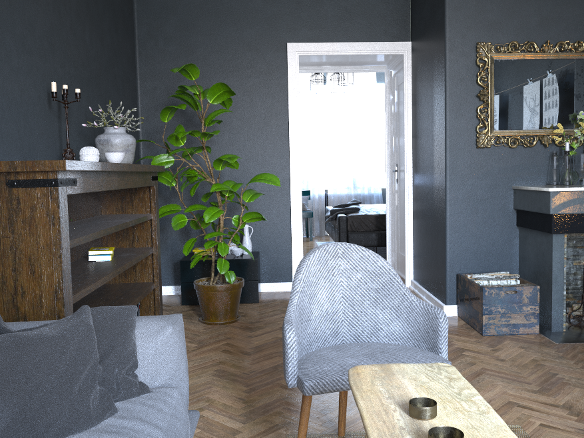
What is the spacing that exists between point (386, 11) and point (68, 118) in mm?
3112

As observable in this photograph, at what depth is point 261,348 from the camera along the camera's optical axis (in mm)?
3743

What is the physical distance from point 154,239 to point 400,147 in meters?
3.05

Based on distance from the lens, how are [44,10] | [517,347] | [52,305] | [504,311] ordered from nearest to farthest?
[52,305] < [44,10] < [517,347] < [504,311]

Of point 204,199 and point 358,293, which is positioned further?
point 204,199

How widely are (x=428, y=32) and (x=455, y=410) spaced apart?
398 cm

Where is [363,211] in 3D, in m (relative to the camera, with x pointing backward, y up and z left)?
(-7.59, 0.10, -0.93)

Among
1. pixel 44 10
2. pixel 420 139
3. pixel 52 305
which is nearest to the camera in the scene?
pixel 52 305

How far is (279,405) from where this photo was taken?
282 centimetres

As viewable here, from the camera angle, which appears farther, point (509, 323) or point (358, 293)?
point (509, 323)

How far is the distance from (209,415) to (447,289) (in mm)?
2337

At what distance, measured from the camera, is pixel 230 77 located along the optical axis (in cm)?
539

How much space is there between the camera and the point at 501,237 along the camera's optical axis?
441 cm

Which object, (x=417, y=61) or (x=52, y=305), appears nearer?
(x=52, y=305)

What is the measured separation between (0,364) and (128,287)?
2.50 m

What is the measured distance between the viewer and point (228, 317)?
14.4 ft

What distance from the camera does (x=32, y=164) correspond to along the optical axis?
87.0 inches

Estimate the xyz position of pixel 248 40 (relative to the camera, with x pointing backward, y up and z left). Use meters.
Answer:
(-5.37, 1.62, 0.40)

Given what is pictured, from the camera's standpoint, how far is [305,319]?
2.29 m

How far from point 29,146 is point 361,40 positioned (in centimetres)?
332

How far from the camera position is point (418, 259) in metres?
5.30

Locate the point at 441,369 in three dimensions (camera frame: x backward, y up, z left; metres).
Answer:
(-1.64, -0.42, -0.42)

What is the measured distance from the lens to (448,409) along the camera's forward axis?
1374mm
